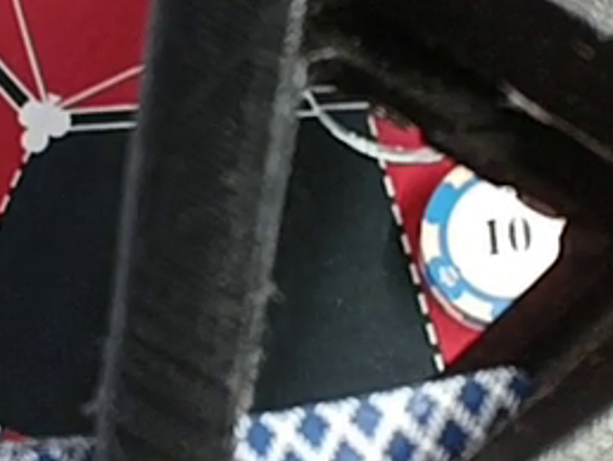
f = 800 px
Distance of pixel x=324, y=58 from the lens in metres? 0.076
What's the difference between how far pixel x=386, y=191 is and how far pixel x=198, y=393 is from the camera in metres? 0.146
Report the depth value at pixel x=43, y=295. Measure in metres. 0.201
